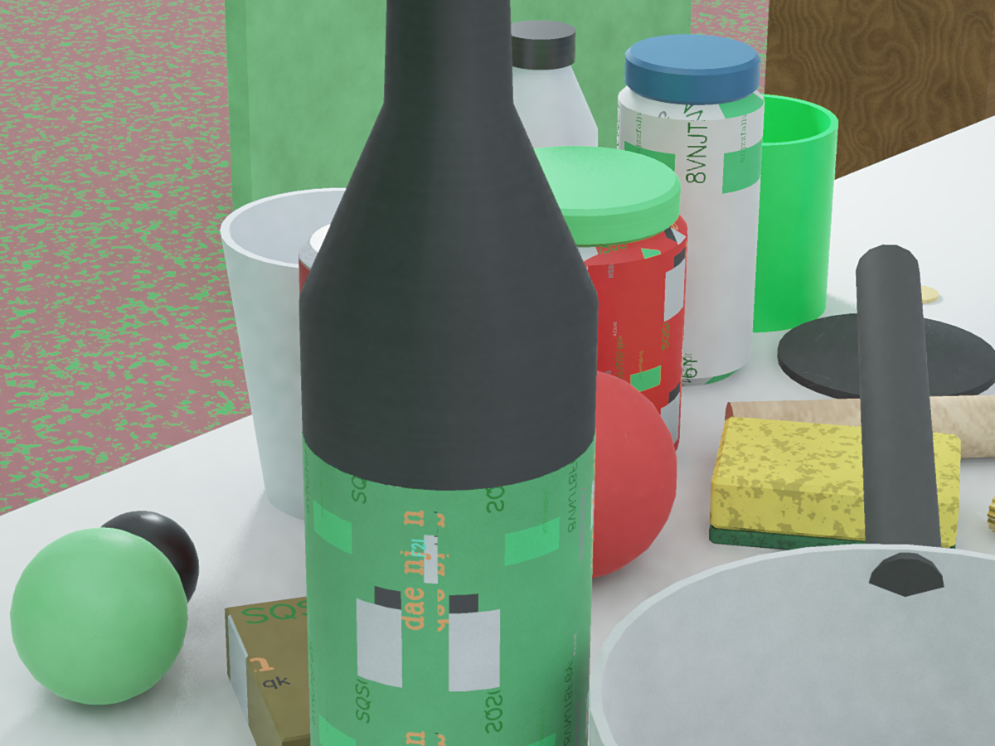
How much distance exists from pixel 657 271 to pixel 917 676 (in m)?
0.248

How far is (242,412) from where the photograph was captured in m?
2.622

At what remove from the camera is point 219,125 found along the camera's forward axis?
3.544 metres

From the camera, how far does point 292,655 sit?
77.1 centimetres

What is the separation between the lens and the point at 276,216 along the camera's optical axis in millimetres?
928

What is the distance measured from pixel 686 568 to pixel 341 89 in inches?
80.37

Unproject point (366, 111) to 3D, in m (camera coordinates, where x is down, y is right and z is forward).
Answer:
(-0.311, -0.155, 2.910)

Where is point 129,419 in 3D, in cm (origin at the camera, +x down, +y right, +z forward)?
(4.9, -39.2, 260.4)

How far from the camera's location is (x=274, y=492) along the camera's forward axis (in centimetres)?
92.0

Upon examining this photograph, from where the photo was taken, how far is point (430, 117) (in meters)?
0.585

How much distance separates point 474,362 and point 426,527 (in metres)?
0.046

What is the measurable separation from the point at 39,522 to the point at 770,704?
0.327 meters

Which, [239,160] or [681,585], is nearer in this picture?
[681,585]

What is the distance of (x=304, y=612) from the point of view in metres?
0.796

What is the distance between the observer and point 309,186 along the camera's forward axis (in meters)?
2.873

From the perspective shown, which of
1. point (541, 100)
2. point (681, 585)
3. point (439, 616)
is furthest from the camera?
point (541, 100)

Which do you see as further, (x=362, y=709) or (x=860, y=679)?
(x=860, y=679)
